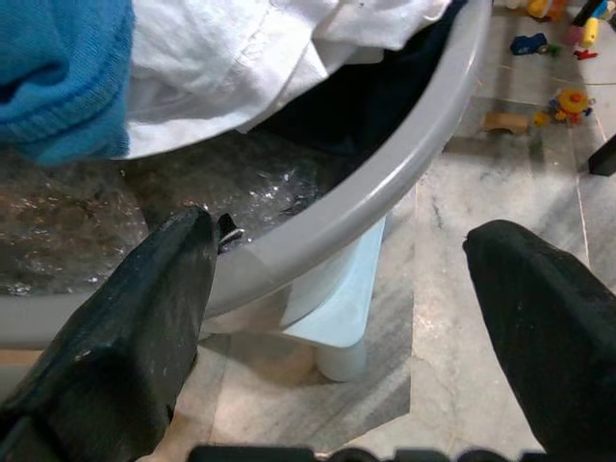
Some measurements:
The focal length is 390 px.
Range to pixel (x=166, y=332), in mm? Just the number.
68

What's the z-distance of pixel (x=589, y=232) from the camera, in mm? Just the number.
652

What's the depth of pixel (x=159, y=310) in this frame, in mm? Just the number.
65

